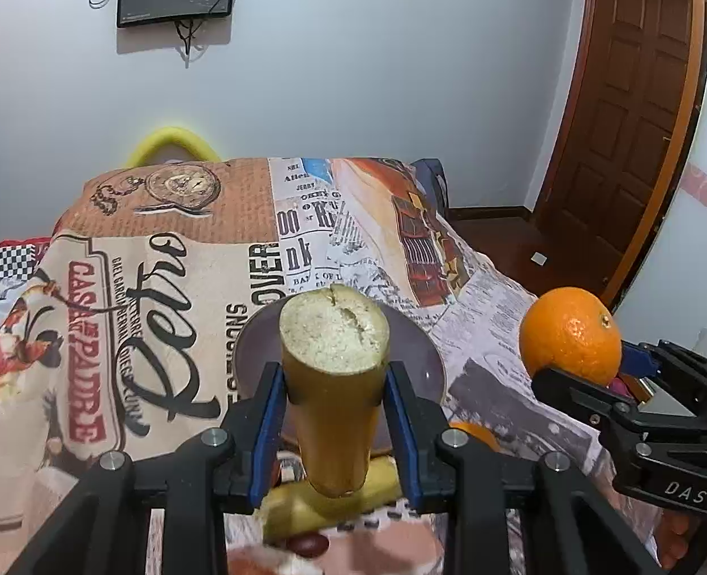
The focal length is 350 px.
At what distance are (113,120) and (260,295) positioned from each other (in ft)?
3.596

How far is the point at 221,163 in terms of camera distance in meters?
0.584

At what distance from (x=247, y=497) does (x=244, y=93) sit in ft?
4.353

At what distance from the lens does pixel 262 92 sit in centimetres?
111.5

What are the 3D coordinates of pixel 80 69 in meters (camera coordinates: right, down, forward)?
(-0.932, -0.754, 0.735)

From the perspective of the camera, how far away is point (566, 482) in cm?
5.8

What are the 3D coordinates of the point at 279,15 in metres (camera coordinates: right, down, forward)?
(-0.252, -0.973, 0.942)

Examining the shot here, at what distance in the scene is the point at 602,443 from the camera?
0.344 feet

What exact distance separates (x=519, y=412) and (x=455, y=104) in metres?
1.570

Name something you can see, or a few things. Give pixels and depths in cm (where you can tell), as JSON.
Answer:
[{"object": "banana", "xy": [337, 501]}, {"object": "purple plate", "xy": [422, 365], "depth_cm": 32.5}]

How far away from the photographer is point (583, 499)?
0.051 meters

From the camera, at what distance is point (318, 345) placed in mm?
102

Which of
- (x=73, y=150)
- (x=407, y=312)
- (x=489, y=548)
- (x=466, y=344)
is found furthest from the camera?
(x=73, y=150)

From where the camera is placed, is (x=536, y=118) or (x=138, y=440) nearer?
(x=138, y=440)

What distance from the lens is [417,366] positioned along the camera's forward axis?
326mm

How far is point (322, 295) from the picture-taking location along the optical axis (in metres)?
0.114

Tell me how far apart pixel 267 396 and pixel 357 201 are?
485mm

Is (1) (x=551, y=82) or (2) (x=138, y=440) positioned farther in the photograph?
(1) (x=551, y=82)
